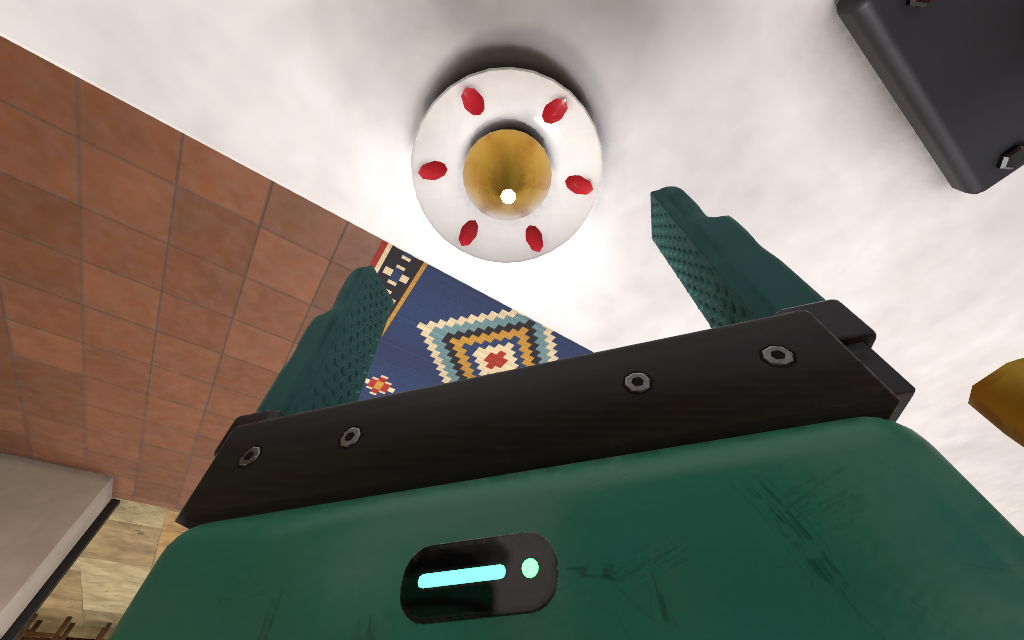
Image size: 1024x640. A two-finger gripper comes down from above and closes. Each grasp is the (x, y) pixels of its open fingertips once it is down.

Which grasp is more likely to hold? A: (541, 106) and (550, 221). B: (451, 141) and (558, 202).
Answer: B

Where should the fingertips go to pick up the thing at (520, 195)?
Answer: [[452, 161], [560, 187]]

